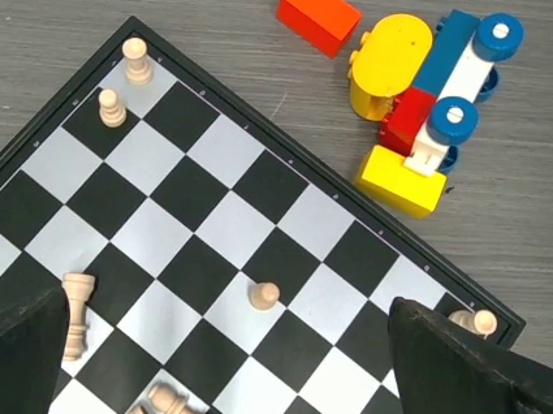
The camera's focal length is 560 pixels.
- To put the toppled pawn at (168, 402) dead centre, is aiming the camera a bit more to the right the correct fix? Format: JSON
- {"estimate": "no"}
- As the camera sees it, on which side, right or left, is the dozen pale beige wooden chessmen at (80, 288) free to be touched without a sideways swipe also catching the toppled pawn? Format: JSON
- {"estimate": "left"}
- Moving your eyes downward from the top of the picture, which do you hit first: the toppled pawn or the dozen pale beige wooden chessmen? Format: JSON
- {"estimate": "the dozen pale beige wooden chessmen"}
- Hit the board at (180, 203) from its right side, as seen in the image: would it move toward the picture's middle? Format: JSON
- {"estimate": "no"}
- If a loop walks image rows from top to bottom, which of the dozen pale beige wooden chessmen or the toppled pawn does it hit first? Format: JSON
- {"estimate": "the dozen pale beige wooden chessmen"}
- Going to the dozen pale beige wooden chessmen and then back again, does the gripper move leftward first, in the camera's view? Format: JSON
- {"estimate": "yes"}
